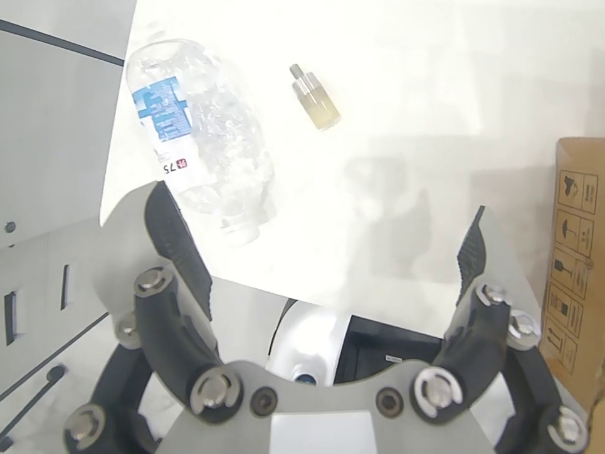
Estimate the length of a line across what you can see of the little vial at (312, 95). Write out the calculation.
Actual size ≈ 6.5 cm
Edges: (292, 65), (332, 126)
Size in pixels = √((332 - 292)² + (126 - 65)²) = 73 px
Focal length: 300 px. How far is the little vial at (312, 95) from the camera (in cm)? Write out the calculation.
Distance = focal length · actual size / size in pixels = 300 · 6.5 / 73 = 26.7 cm
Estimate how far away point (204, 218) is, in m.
0.305
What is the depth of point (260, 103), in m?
0.287
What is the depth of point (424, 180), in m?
0.295
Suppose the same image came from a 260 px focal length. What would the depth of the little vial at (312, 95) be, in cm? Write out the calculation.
Distance = focal length · actual size / size in pixels = 260 · 6.5 / 73 = 23.2 cm
